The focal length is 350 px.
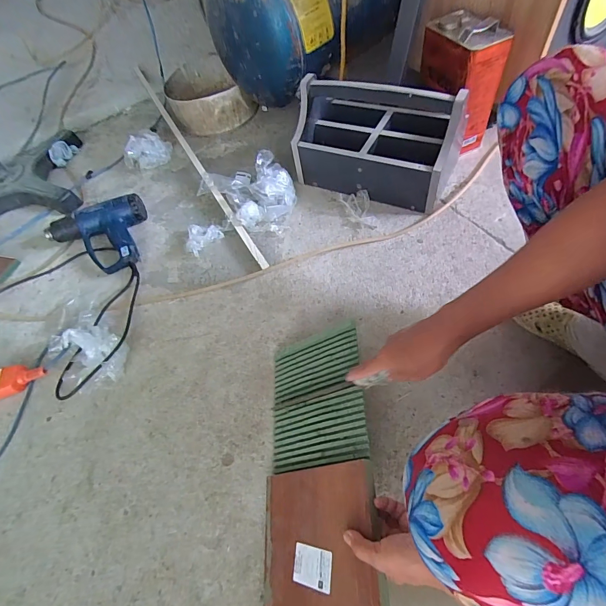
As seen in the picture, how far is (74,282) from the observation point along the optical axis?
793mm

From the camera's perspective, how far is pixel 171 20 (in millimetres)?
1236

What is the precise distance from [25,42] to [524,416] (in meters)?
1.714

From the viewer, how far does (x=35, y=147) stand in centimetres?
104.7

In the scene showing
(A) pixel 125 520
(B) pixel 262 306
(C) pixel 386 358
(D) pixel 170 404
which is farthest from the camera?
(B) pixel 262 306

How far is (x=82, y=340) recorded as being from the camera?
0.648 m

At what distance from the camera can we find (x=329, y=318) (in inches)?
26.83

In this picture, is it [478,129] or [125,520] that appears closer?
[125,520]

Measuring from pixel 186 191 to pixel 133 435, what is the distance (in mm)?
614

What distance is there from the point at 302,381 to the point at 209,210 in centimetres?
53.9

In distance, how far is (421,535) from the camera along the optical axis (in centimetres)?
20.9

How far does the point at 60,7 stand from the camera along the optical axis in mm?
1332

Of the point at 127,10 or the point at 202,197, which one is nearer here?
the point at 202,197

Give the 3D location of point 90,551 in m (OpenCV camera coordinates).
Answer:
(-0.308, 0.361, 0.509)

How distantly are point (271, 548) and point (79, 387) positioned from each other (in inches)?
16.67

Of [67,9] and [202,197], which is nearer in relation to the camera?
[202,197]

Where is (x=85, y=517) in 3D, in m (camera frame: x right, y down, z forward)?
(-0.331, 0.327, 0.534)

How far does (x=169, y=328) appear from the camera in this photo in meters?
0.711

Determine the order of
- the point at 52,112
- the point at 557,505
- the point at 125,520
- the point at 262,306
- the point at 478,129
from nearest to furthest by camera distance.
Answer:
the point at 557,505, the point at 125,520, the point at 262,306, the point at 478,129, the point at 52,112

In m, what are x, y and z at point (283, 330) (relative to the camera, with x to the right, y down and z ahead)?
(-0.038, 0.053, 0.679)

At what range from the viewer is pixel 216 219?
854 millimetres

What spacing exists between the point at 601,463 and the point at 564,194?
0.977ft

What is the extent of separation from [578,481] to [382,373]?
0.281m
